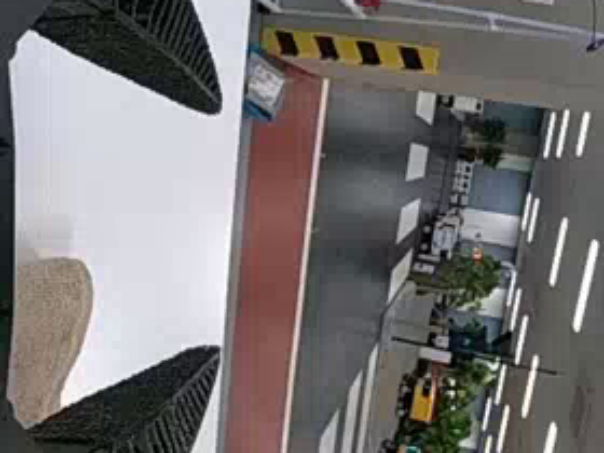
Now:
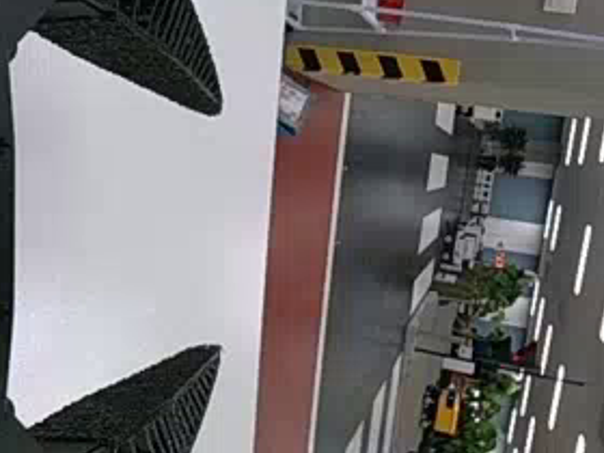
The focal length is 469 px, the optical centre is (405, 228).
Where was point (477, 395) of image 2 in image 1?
[453, 384]
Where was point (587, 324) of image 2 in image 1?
[561, 315]
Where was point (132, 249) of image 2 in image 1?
[86, 218]
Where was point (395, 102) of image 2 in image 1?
[375, 90]
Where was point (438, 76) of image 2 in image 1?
[417, 64]
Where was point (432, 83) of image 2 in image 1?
[410, 70]
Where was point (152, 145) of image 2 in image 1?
[107, 113]
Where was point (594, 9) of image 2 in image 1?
[571, 1]
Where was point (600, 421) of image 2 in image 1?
[572, 412]
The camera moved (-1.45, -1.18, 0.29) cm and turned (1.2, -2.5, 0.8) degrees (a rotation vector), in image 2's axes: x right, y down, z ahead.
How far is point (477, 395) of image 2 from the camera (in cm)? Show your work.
In image 1: (453, 384)
Lens distortion: small
Corrected for the turn = (453, 384) rotated by (-1.2, 2.5, -0.8) degrees = (476, 395)
Disparity in x = 476 - 477 = -1 px, too small to triangulate
Depth ≈ 1145.2 cm
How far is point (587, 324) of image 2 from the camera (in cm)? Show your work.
In image 1: (561, 315)
Lens distortion: small
Corrected for the turn = (561, 315) rotated by (-1.2, 2.5, -0.8) degrees = (586, 324)
Disparity in x = 586 - 587 = -1 px, too small to triangulate
Depth ≈ 728.6 cm
